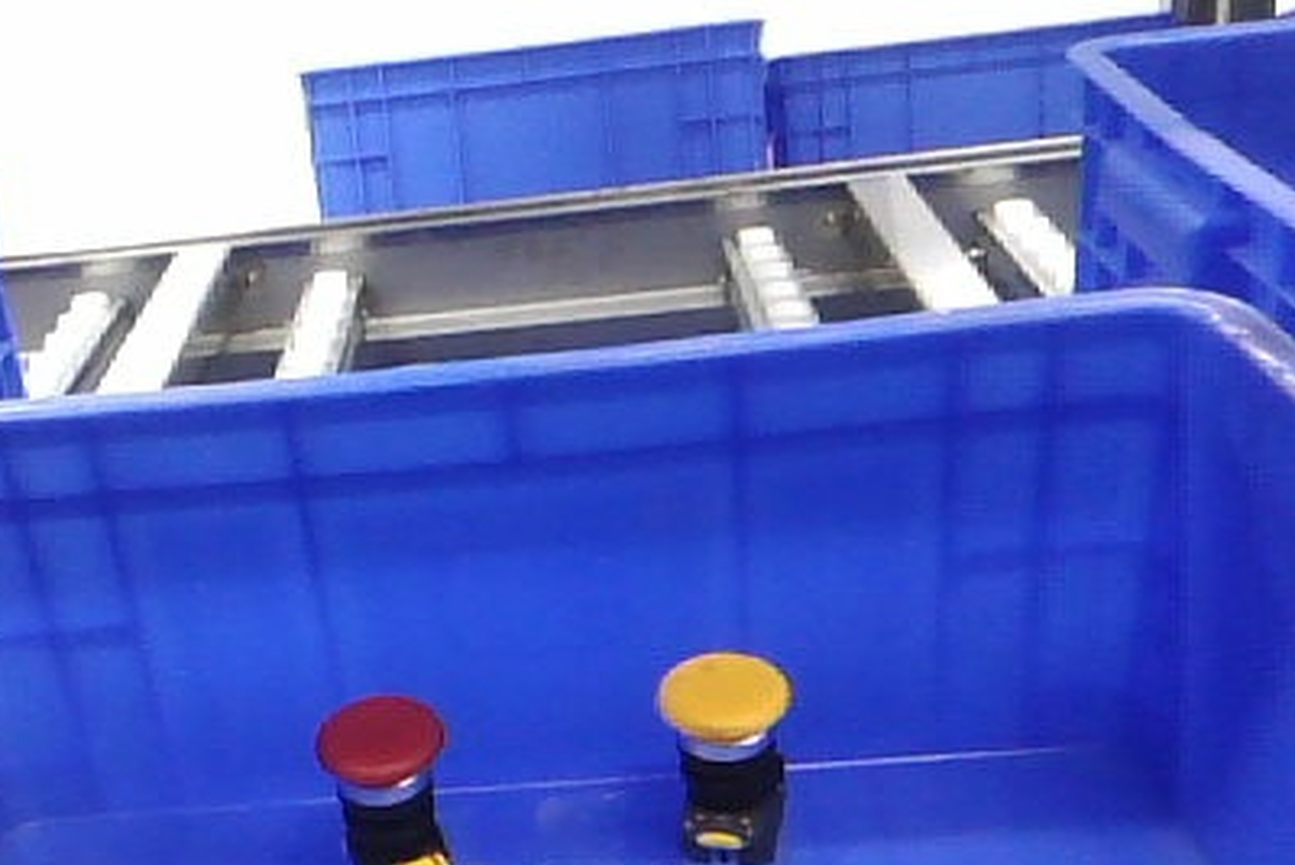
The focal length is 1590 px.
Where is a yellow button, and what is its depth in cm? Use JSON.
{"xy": [726, 698], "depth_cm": 46.4}
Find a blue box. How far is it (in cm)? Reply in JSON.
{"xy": [626, 108], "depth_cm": 146.9}
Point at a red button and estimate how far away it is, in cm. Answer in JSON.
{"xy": [383, 740], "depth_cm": 47.3}
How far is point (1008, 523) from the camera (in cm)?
50.4
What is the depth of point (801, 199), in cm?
112.9
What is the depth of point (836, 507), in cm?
50.3
